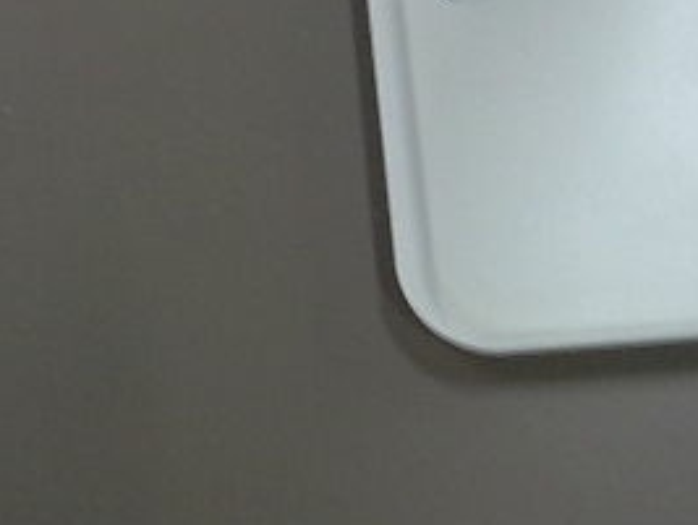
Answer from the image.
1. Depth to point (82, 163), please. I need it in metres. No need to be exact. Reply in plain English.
The estimated depth of point (82, 163) from the camera is 0.47 metres.
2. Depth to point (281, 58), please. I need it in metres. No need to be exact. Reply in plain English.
The estimated depth of point (281, 58) from the camera is 0.49 metres.
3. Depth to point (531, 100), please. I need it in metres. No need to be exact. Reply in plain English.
The estimated depth of point (531, 100) from the camera is 0.48 metres.
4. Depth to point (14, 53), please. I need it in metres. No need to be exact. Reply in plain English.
The estimated depth of point (14, 53) from the camera is 0.49 metres.
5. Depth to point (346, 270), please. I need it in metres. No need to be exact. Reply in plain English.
The estimated depth of point (346, 270) from the camera is 0.45 metres.
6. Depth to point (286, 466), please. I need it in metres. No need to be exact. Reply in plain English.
The estimated depth of point (286, 466) from the camera is 0.41 metres.
